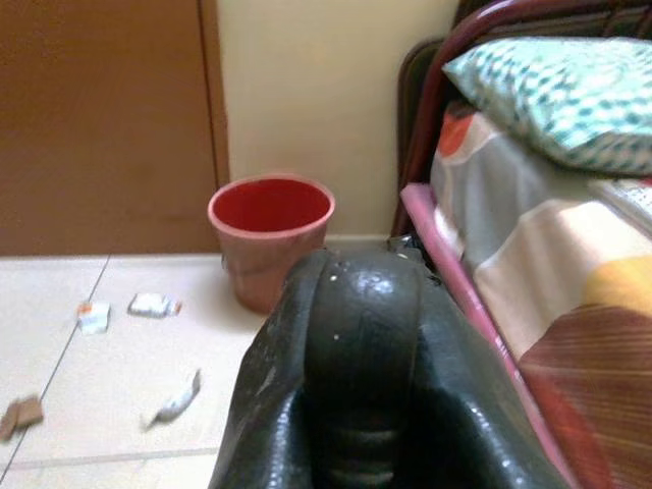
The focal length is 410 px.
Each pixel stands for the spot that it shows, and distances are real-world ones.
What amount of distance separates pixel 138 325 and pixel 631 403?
100.1 centimetres

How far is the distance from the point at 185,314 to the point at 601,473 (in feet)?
3.015

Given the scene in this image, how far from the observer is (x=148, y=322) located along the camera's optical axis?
3.446 ft

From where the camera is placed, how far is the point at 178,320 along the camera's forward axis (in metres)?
1.063

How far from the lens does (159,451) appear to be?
0.809m

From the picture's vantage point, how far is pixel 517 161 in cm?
65.3

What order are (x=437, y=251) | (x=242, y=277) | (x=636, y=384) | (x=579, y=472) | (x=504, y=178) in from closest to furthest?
(x=636, y=384) < (x=579, y=472) < (x=504, y=178) < (x=437, y=251) < (x=242, y=277)

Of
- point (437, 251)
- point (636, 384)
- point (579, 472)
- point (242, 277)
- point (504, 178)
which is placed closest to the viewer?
point (636, 384)

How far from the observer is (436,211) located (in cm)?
89.4

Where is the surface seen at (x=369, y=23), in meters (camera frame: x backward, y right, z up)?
(-0.918, 0.090, 0.470)

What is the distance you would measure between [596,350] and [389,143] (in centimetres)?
74.0

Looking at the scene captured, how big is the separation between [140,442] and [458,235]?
74.7 cm

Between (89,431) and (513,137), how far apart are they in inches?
38.46

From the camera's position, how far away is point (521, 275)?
0.608m

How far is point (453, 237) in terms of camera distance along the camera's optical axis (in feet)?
2.638

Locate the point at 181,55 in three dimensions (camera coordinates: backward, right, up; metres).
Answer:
(-0.927, -0.328, 0.404)

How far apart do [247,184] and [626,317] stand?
2.807 ft

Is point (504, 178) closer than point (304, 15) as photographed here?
Yes

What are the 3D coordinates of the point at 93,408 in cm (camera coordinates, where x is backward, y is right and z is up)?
(-86.7, -49.5, -36.1)

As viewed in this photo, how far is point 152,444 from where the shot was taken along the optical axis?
0.818 metres

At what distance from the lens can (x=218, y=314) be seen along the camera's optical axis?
1.086 metres

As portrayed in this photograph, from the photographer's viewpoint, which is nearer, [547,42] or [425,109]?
[547,42]

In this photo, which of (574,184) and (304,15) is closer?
(574,184)
